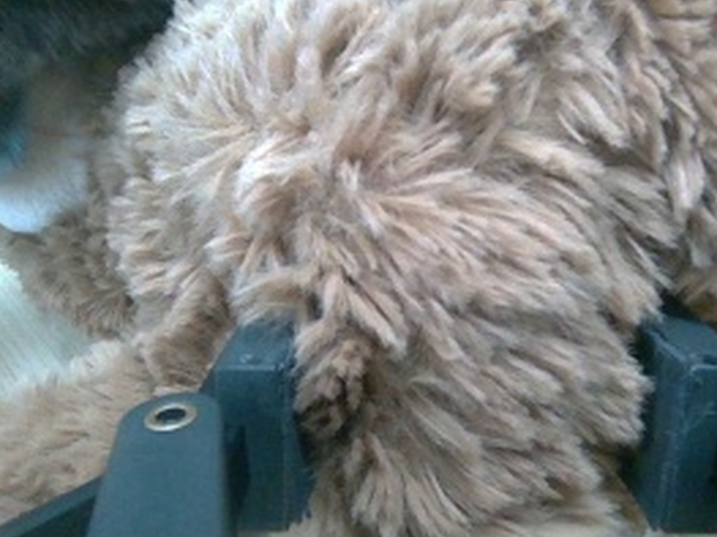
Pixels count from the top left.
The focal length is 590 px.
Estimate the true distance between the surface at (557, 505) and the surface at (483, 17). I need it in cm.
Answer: 6.2 centimetres
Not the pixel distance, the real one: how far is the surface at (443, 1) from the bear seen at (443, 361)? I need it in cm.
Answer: 4.3 centimetres
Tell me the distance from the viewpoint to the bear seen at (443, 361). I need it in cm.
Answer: 7.0 centimetres
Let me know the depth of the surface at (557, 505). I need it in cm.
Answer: 7.5 centimetres
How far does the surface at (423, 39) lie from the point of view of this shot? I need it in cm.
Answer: 7.1 centimetres
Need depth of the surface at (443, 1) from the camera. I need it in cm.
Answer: 7.1 centimetres
